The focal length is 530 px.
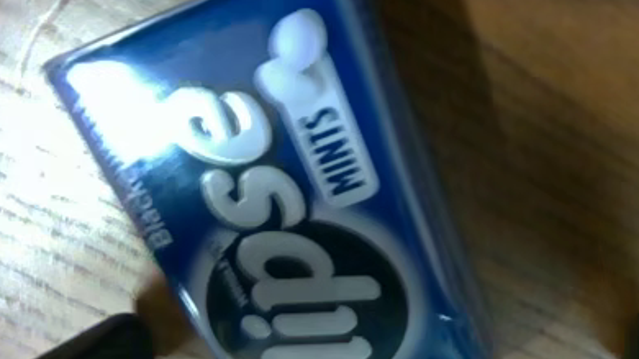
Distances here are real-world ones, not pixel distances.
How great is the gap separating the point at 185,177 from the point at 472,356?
0.045 metres

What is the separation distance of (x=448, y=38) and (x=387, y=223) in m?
0.031

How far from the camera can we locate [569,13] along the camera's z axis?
0.243ft

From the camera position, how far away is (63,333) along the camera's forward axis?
107mm

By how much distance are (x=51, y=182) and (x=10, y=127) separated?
1.1 centimetres

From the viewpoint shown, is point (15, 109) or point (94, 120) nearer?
point (94, 120)

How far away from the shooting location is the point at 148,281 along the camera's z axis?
0.100 m

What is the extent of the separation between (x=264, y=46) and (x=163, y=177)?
0.021m

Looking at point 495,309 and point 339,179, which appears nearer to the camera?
point 339,179

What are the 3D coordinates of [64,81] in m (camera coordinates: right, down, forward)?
(-0.031, -0.012, 0.068)

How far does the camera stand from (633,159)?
80mm

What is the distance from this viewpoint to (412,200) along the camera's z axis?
0.216 ft

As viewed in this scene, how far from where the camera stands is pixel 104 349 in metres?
0.085

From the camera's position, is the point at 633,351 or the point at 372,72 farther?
the point at 633,351

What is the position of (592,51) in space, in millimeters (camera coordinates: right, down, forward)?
(41, -19, 75)

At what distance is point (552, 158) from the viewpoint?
0.268 feet

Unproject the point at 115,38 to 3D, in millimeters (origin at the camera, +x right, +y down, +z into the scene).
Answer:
(-24, -17, 66)

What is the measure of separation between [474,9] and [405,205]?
33 millimetres

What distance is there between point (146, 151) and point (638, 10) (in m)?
0.072

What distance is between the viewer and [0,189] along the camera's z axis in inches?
3.85

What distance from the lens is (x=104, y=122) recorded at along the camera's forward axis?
68mm
